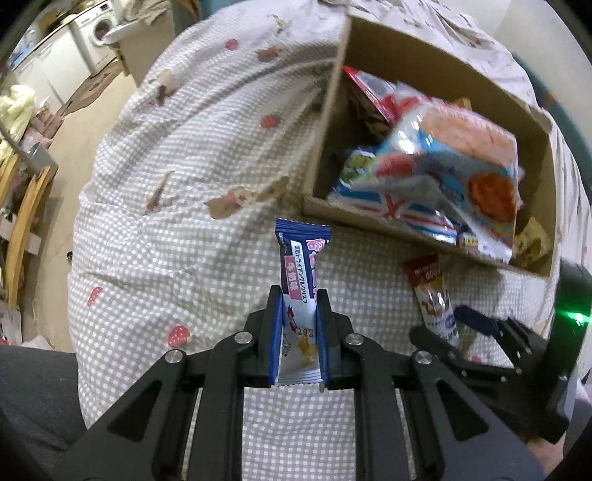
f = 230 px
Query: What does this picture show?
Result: It shows a black gripper holding a wrapped snack over a checked cloth, near an open cardboard box of packaged items.
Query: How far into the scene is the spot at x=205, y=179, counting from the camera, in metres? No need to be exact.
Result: 0.21 meters, roughly.
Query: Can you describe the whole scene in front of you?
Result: My black gripper is holding a blue and white snack packet above a grey and white checked cloth. An open cardboard box filled with colourful packets sits on the cloth, with another wrapped snack lying beside it and a second black device at the right. In the background at the upper left there is a washing machine next to white cabinets.
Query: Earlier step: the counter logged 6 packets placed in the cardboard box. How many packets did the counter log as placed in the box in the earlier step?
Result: 6 packets
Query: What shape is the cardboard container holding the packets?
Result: It is rectangular.
